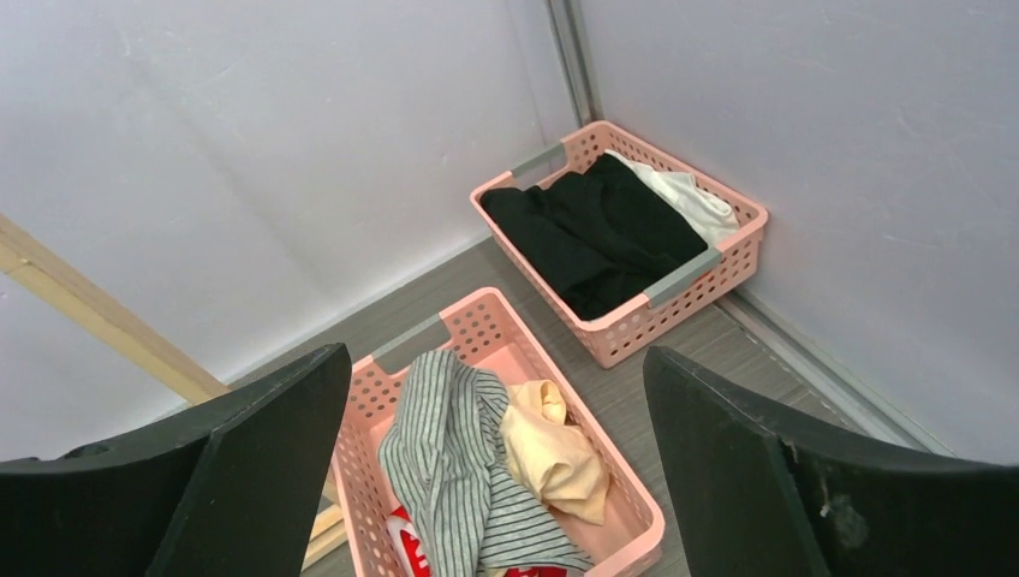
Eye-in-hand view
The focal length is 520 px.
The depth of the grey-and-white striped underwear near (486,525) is 36.7 centimeters.
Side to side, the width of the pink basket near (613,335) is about 21.5 centimeters.
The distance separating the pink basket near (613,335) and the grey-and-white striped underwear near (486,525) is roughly 20.6 centimeters.
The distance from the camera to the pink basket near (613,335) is 48.3 centimeters.
